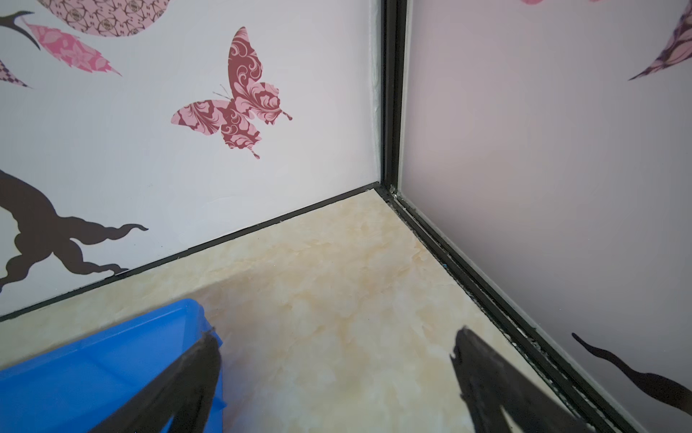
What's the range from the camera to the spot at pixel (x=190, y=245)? 480 millimeters
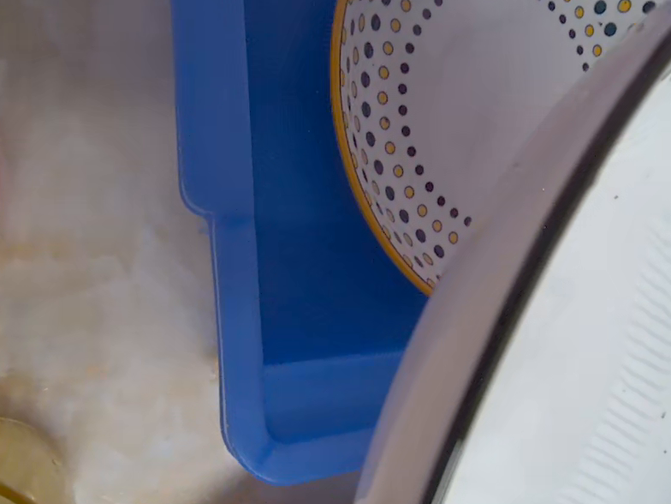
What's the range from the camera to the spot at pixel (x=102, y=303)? 244 millimeters
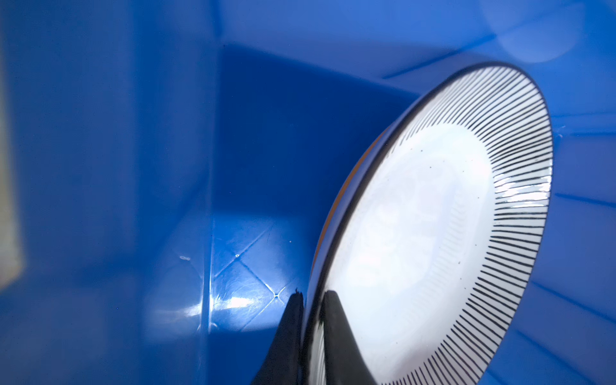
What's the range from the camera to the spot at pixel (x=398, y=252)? 141 millimeters
